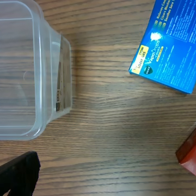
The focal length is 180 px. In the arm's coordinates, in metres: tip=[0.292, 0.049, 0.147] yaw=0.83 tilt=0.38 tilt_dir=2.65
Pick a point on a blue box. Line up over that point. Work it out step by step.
Blue box: pixel (176, 44)
Going straight down, the gripper lands at: (131, 115)
Error right in the image ≈ 0.054 m
Error up in the image ≈ 0.091 m
Image right, in the arm's axes = (cos(yaw), sin(yaw)) = (cos(0.83), sin(0.83)) = (0.675, 0.738)
Image up, in the arm's axes = (-sin(yaw), cos(yaw)) = (-0.738, 0.675)
Move = error right · image right + error up · image up = 0.054 · (0.675, 0.738) + 0.091 · (-0.738, 0.675) = (-0.031, 0.101) m
Target = tip + move = (0.292, 0.049) + (-0.031, 0.101) = (0.261, 0.150) m
Distance to move = √((-0.031)² + 0.101²) = 0.106 m
Already lined up (within 0.02 m)? 0.106 ≥ 0.02, so no
